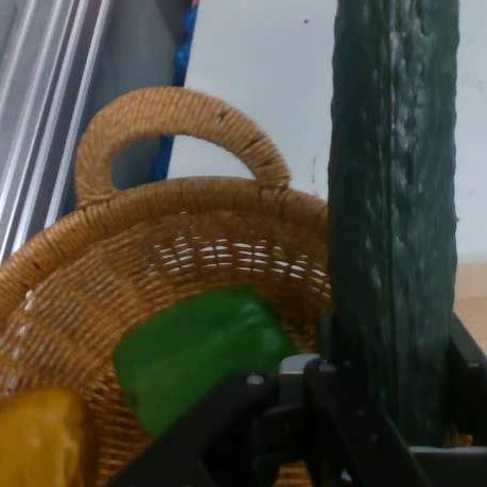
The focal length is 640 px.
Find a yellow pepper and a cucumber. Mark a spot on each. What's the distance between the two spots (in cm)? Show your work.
Yellow pepper: pixel (31, 446), depth ≈ 29.8 cm
Cucumber: pixel (392, 212), depth ≈ 14.4 cm
Difference in the image plane ≈ 17.4 cm
Depth difference = 29.8 − 14.4 = 15.4 cm
Total distance = √(difference in the image plane² + depth difference²) = √(17.4² + 15.4²) = 23.2 cm
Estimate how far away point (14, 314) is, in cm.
32.9
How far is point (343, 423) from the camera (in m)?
0.11
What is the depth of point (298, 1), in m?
0.47
